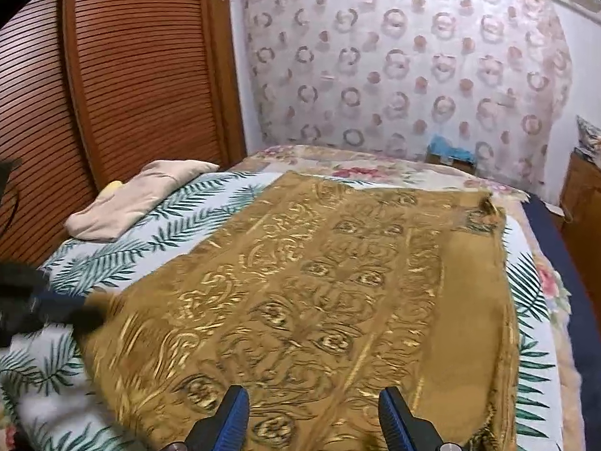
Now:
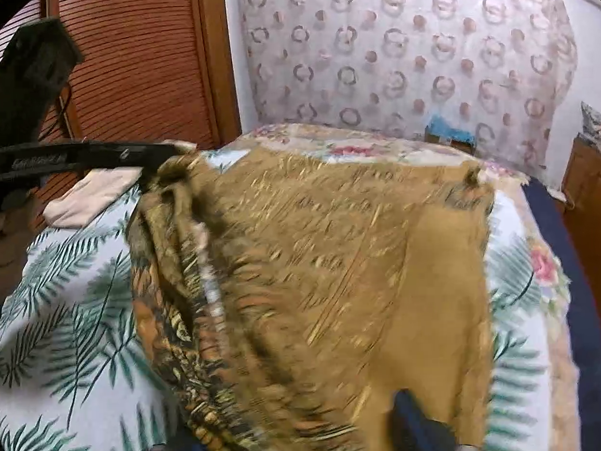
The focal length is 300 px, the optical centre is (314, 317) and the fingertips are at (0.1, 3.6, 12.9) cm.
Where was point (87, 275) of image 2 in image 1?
[126, 287]
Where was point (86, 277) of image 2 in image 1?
[124, 288]
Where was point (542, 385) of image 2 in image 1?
[553, 390]
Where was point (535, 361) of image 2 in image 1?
[548, 368]
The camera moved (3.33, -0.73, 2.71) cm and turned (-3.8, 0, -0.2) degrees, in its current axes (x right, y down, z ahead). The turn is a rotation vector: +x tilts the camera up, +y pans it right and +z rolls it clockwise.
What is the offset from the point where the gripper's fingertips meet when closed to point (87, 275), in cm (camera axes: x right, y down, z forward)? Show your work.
In image 1: (126, 287)
Lens distortion: too large to triangulate
Estimated depth ≈ 23.0 cm
Right of the camera ≈ -22.4 cm
Down from the camera ≈ -4.1 cm
From the fingertips = (right, down, depth) - fingertips = (-22.4, -4.1, 23.0) - (0.1, 3.6, 12.9) = (-22.5, -7.7, 10.1) cm
Between the fingers? no
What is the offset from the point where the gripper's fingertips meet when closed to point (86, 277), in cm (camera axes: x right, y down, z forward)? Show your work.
In image 1: (124, 288)
Lens distortion: too large to triangulate
Estimated depth ≈ 22.9 cm
Right of the camera ≈ -22.5 cm
Down from the camera ≈ -3.9 cm
From the fingertips = (right, down, depth) - fingertips = (-22.5, -3.9, 22.9) - (0.1, 3.6, 12.9) = (-22.6, -7.5, 10.0) cm
Between the fingers? no
